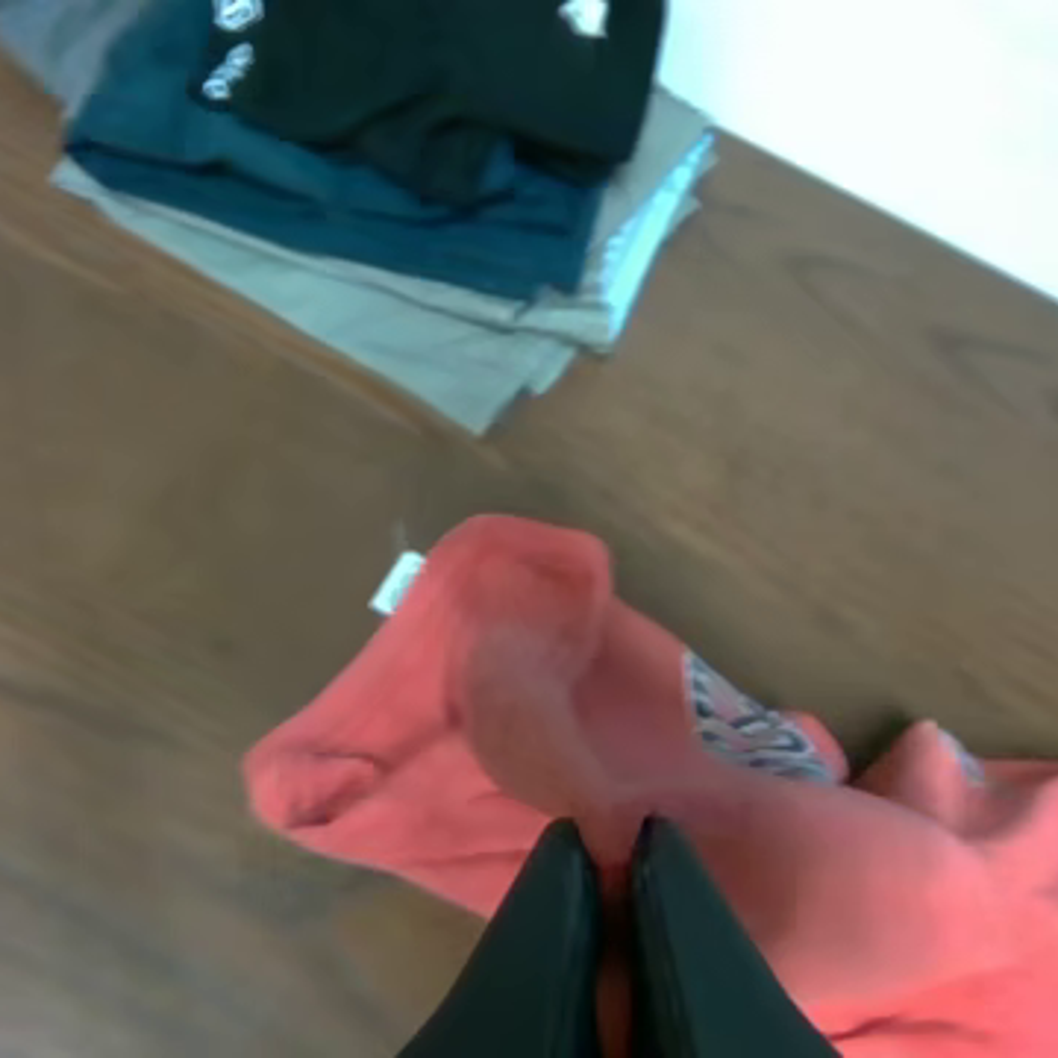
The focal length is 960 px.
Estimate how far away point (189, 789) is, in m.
0.366
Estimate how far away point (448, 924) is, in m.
0.370
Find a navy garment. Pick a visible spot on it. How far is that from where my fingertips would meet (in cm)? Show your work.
Where the fingertips would meet: at (607, 867), depth ≈ 9.5 cm
Navy garment: at (160, 148), depth ≈ 44.7 cm
Ahead = object depth − fingertip depth = 44.7 − 9.5 = 35.2 cm
Right of the fingertips ≈ -21.5 cm
Down from the fingertips ≈ -21.4 cm
Straight-line distance = √(ahead² + right² + down²) = √(35.2² + (-21.5)² + (-21.4)²) = 46.5 cm
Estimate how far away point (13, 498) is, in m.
0.400
